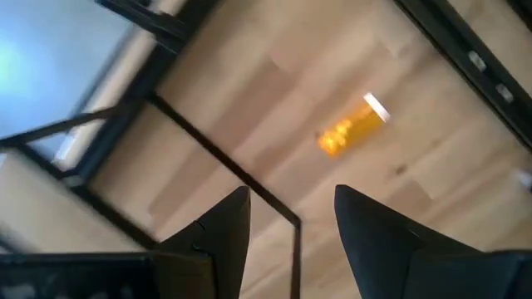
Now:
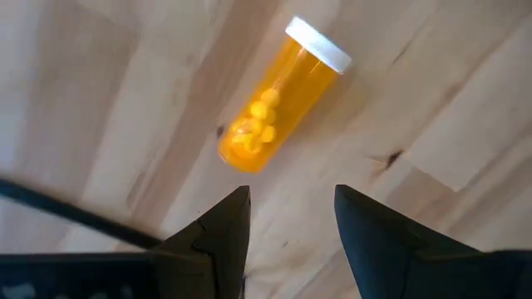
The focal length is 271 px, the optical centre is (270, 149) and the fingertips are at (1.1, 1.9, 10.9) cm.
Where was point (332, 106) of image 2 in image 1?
[375, 137]
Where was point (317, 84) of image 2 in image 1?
[373, 124]
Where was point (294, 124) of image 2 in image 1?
[355, 141]
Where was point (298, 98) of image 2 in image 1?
[362, 128]
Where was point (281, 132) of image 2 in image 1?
[349, 141]
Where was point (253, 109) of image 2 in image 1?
[338, 127]
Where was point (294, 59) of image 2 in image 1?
[364, 110]
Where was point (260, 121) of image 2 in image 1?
[340, 134]
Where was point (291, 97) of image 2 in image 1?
[357, 127]
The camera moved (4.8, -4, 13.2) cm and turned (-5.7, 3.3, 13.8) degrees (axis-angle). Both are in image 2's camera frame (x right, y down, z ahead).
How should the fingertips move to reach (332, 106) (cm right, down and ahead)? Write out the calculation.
In image 1: (375, 137)
Lens distortion: small
With the camera's turn undone = (375, 137) rotated by (5.7, -3.3, -13.8) degrees = (350, 88)
Parallax in x = 350 - 332 = 18 px
Pixels from centre = 350 - 270 = 80 px
Depth = (focal length * move right - pixels from centre * move ahead) / parallax = (271 * 4.8 - 80 * 13.2) / 18 = (1300.8 - 1056) / 18 = 244.8 / 18 = 13.6 cm
Right of the camera = (x - centre x) * depth / focal length = (332 - 270) * 13.6 / 271 = 3.1 cm
Down from the camera = (y - centre y) * depth / focal length = (106 - 149) * 13.6 / 271 = -2.2 cm
From the fingertips = (right, down, depth) - fingertips = (3.1, -2.2, 13.6) - (1.1, 1.9, 10.9) = (2.0, -4.1, 2.7) cm
Would closing now pinch that exact spot? no
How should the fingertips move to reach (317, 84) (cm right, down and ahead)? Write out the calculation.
In image 1: (373, 124)
Lens distortion: small
With the camera's turn undone = (373, 124) rotated by (5.7, -3.3, -13.8) degrees = (345, 75)
Parallax in x = 345 - 317 = 28 px
Pixels from centre = 345 - 270 = 75 px
Depth = (focal length * move right - pixels from centre * move ahead) / parallax = (271 * 4.8 - 75 * 13.2) / 28 = (1300.8 - 990) / 28 = 310.8 / 28 = 11.1 cm
Right of the camera = (x - centre x) * depth / focal length = (317 - 270) * 11.1 / 271 = 1.9 cm
Down from the camera = (y - centre y) * depth / focal length = (84 - 149) * 11.1 / 271 = -2.7 cm
From the fingertips = (right, down, depth) - fingertips = (1.9, -2.7, 11.1) - (1.1, 1.9, 10.9) = (0.8, -4.6, 0.2) cm
Would closing now pinch that exact spot? no
